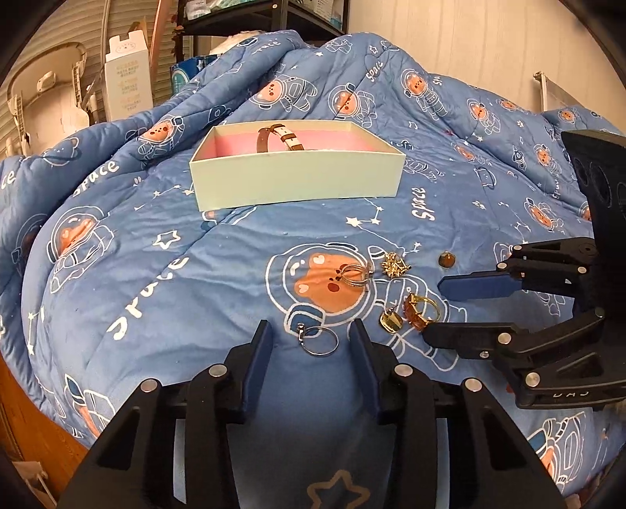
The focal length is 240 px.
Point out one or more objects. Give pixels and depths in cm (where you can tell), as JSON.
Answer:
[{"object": "blue quilt", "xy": [195, 274], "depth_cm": 13.8}, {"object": "brown watch strap", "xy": [263, 140], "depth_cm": 24.1}, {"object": "pale green box", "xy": [297, 180], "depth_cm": 20.2}, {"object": "silver hoop earring", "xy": [318, 340]}]

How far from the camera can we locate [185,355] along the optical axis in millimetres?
97

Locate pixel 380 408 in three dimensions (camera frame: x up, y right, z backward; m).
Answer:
(-0.045, 0.021, -0.063)

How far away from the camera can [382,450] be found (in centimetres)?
7.3

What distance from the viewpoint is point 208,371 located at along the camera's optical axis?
2.90 inches

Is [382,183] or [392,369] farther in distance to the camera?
[382,183]

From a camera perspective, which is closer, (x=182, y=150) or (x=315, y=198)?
(x=315, y=198)

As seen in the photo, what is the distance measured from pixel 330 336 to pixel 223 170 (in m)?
0.154

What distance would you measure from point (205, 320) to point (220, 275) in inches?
1.34

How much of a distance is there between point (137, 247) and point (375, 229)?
192 mm

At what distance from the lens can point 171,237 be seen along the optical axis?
0.161 metres

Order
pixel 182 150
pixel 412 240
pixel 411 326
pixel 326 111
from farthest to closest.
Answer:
pixel 326 111 > pixel 182 150 > pixel 412 240 > pixel 411 326

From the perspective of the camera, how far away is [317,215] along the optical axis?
0.199 m

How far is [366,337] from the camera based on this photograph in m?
0.099

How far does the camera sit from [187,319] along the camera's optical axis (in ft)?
0.368

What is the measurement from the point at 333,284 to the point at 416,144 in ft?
1.360

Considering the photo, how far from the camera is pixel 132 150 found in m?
0.222

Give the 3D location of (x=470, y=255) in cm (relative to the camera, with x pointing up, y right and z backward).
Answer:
(0.7, 13.8, -17.7)
